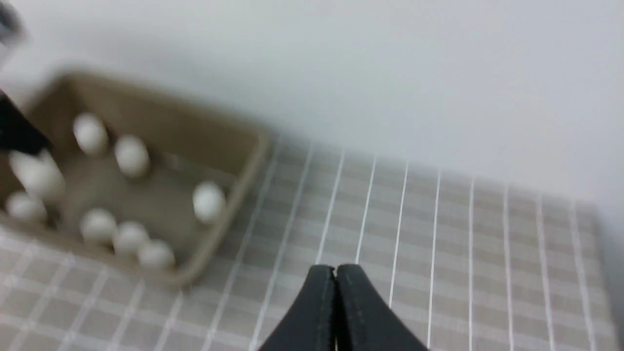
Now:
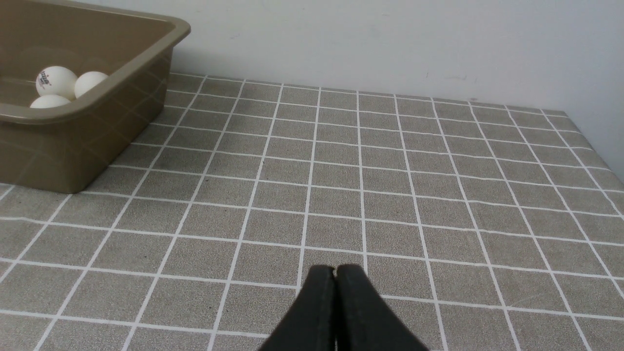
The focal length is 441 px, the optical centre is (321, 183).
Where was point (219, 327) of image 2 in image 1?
out of view
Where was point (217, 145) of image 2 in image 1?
[284, 236]
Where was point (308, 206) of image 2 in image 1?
hidden
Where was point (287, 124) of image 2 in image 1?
[341, 212]
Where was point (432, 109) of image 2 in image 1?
[469, 198]
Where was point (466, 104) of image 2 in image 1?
[503, 190]
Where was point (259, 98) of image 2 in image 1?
[321, 178]
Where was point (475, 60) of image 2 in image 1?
[516, 163]
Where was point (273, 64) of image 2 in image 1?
[336, 142]
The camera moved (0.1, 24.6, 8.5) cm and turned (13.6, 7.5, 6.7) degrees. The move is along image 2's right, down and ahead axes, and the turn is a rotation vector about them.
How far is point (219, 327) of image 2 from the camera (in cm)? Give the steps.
In image 1: out of view, so can't triangulate
Depth ~ 27.5 cm
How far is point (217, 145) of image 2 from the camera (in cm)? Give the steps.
In image 1: (284, 236)
Lens distortion: small
With the camera's turn undone = (284, 236) rotated by (-13.6, -7.5, -6.7) degrees = (234, 358)
Disparity in y = 358 - 145 = 213 px
Pixels from centre = 358 - 183 = 175 px
Depth = (focal length * move down - pixels from centre * move ahead) / disparity = (441 * 24.6 - 175 * 8.5) / 213 = (10848.6 - 1487.5) / 213 = 9361.1 / 213 = 43.9 cm
